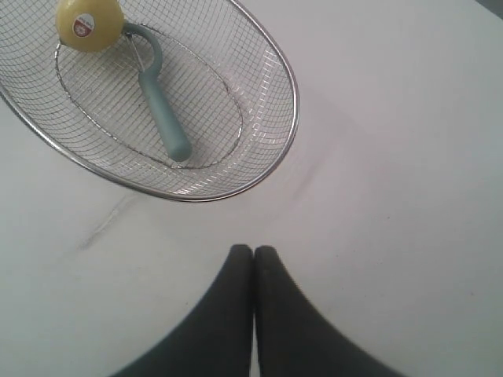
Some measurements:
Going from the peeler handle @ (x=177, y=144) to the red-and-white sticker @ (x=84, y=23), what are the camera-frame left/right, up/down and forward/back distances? left 85 millimeters / up 113 millimeters / back 9 millimeters
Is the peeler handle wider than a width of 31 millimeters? no
